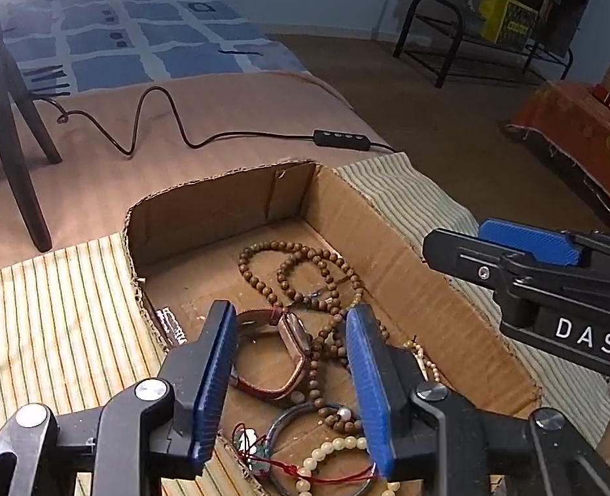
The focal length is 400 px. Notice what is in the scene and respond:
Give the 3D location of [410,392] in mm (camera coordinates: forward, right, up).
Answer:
(80, 22, -31)

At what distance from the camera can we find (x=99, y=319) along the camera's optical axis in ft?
0.812

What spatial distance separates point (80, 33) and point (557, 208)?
1460 mm

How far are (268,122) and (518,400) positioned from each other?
398mm

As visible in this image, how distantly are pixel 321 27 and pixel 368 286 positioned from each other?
178.9 cm

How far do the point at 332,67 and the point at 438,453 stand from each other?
163.9 centimetres

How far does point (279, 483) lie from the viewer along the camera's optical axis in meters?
0.202

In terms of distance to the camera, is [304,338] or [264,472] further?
[304,338]

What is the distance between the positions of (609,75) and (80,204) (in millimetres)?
1931

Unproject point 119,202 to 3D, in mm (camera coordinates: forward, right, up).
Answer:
(329, -164, 38)

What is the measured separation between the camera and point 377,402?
7.8 cm

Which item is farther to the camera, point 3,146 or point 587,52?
point 587,52

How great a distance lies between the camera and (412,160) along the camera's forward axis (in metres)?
1.162

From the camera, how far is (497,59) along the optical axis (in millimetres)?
2259

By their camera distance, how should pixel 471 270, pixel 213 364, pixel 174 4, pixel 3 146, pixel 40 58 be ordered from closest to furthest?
pixel 213 364, pixel 471 270, pixel 3 146, pixel 40 58, pixel 174 4

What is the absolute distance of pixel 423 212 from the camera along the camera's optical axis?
0.406m

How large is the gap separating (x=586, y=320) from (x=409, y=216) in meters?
0.311

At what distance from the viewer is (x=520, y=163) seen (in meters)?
1.352

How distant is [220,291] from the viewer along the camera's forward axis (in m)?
0.283

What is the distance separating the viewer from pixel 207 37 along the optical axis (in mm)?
668

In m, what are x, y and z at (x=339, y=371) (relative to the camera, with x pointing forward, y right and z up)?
(0.266, 0.024, -0.085)

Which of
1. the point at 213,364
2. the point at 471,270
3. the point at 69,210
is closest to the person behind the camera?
the point at 213,364

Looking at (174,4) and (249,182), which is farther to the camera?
(174,4)
